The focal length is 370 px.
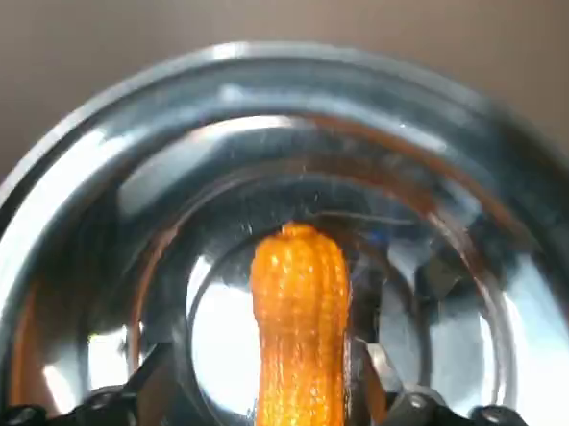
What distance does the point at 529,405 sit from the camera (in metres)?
0.138

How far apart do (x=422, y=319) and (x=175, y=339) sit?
112 millimetres

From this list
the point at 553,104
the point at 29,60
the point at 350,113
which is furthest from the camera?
the point at 29,60

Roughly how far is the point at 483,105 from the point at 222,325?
0.484ft

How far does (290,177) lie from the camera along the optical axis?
16.4 cm

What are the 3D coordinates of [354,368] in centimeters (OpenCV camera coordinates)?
(3.0, 6.8, 15.9)

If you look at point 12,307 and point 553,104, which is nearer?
point 12,307

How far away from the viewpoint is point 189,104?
0.144m

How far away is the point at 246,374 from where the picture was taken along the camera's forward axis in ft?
0.618

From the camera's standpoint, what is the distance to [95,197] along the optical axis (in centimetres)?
19.1

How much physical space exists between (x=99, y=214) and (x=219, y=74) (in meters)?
0.107

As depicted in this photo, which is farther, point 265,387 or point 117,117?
point 117,117

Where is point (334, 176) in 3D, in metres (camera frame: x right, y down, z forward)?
(0.020, -0.015, 0.149)

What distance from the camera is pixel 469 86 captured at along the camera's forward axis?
227 millimetres

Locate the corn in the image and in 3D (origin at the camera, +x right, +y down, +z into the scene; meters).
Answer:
[301, 326], at (0.006, 0.039, 0.126)

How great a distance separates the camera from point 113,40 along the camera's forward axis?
28.9cm

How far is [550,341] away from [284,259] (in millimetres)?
95

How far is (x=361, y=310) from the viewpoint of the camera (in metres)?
0.164
